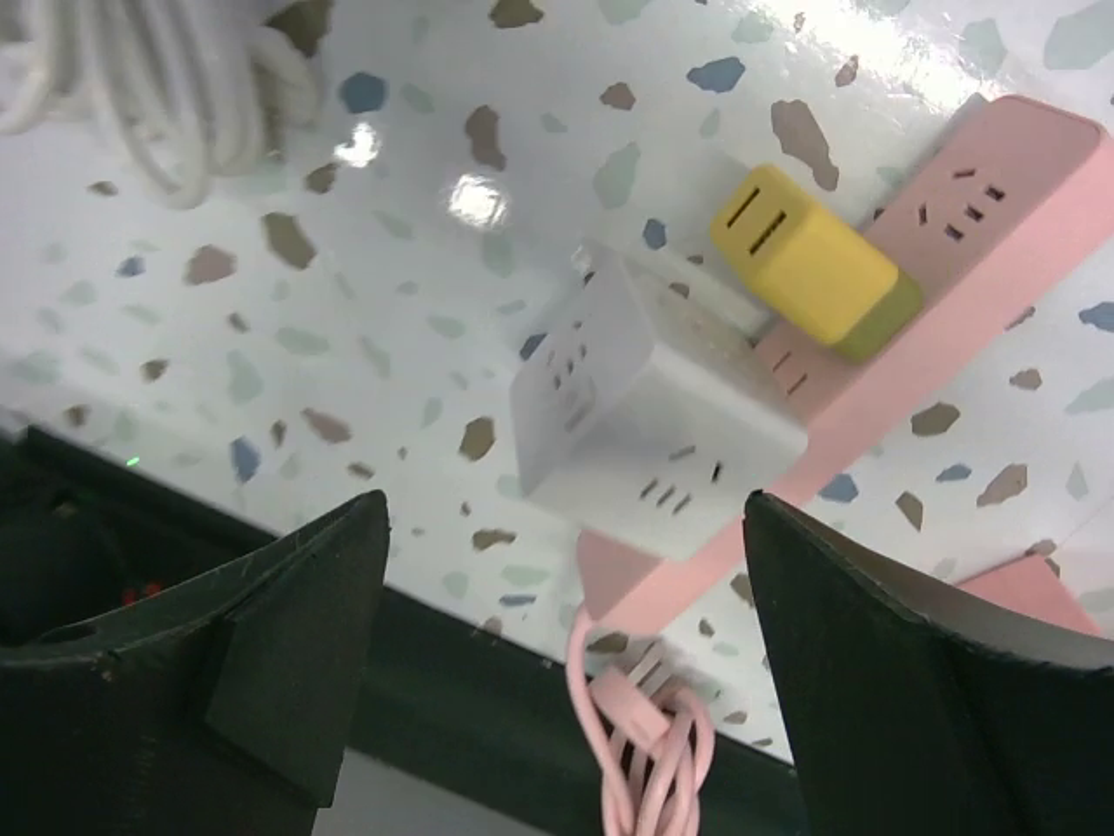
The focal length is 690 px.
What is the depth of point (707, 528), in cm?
20.0
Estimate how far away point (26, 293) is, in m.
0.262
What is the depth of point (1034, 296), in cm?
17.1
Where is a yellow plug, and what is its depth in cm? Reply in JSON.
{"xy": [791, 251], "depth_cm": 16.3}
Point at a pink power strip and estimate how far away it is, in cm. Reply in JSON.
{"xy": [1003, 213], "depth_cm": 16.7}
